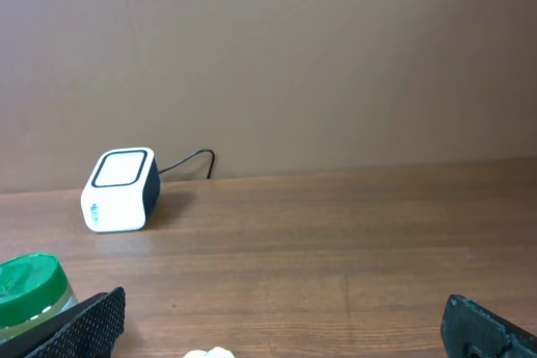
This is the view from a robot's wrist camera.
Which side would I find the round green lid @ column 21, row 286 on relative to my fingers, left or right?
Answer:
left
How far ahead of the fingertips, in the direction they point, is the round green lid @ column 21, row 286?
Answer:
13.5 cm
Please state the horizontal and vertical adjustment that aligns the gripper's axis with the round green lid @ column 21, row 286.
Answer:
left by 20.7 cm / down by 11.2 cm
